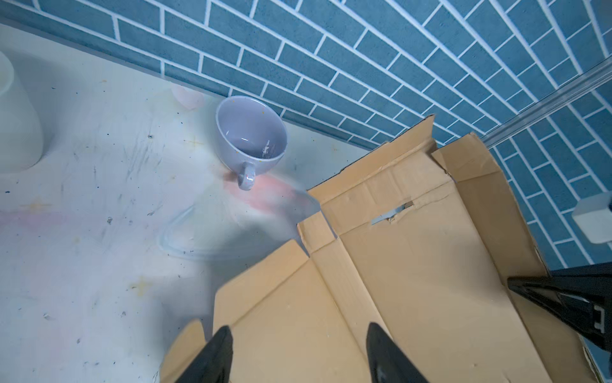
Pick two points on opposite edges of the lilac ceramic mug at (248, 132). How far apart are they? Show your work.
Real span ~ 12.5 cm
Edges: (220, 160), (272, 110)
Apparent span = sqrt((272 - 220)**2 + (160 - 110)**2) = 72 px
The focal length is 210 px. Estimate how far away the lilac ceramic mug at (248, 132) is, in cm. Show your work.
Distance = focal length * real span / apparent span = 210 * 12.5 / 72 = 36.5 cm
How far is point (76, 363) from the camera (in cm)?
20.6
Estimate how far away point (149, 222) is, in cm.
28.4
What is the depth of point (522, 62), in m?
0.482
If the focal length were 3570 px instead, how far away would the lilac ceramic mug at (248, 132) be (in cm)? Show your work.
Distance = focal length * real span / apparent span = 3570 * 12.5 / 72 = 619.8 cm
